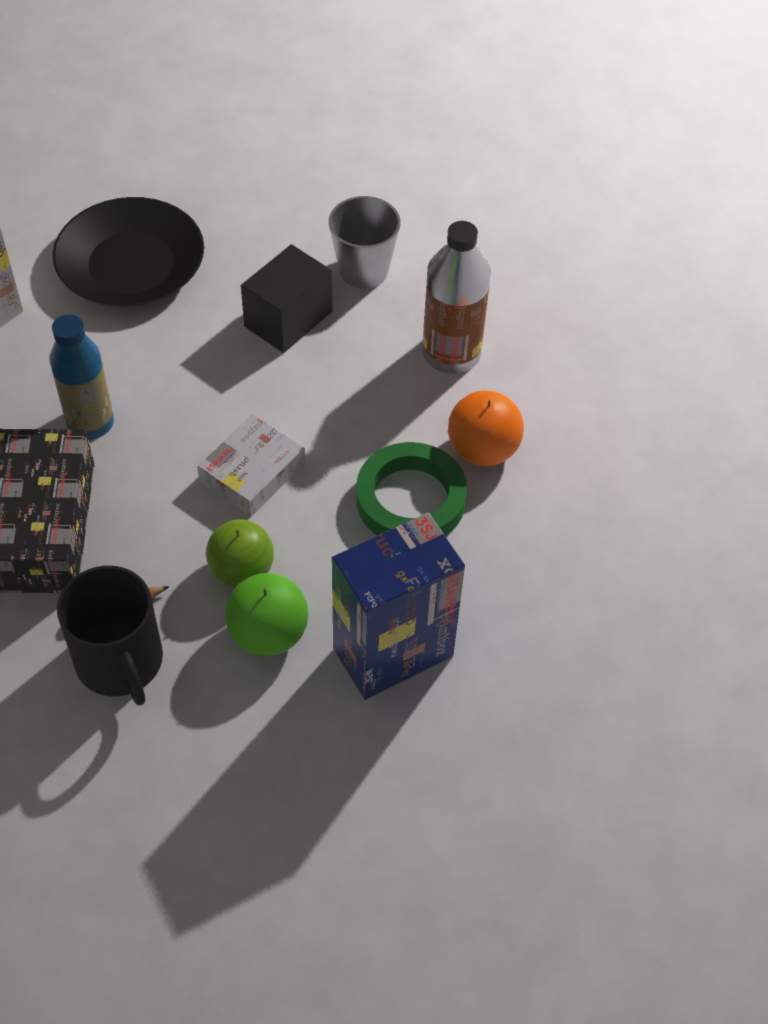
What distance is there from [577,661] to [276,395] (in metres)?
0.434

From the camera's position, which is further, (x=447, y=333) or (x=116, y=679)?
(x=447, y=333)

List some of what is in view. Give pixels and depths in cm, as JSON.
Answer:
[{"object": "box", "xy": [251, 464], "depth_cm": 145.1}, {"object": "mug", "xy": [107, 619], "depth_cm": 137.1}]

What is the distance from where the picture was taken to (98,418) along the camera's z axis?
1477 millimetres

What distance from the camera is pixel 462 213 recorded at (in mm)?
1695

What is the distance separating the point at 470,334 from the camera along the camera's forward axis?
4.958 feet

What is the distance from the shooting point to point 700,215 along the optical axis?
5.583ft

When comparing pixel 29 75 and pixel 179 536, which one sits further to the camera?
pixel 29 75

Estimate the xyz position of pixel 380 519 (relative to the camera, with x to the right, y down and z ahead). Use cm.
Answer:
(-0.3, 0.7, 142.2)

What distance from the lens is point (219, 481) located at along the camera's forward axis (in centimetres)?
144.0

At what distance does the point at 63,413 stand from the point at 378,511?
0.344 m

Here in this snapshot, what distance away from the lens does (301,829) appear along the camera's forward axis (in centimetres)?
126.6

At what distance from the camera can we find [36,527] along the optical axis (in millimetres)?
1364

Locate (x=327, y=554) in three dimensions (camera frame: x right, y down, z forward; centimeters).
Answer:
(-5.6, 4.2, 142.6)

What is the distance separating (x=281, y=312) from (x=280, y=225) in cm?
20.6

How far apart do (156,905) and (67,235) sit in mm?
784

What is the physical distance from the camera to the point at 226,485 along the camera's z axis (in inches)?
56.56
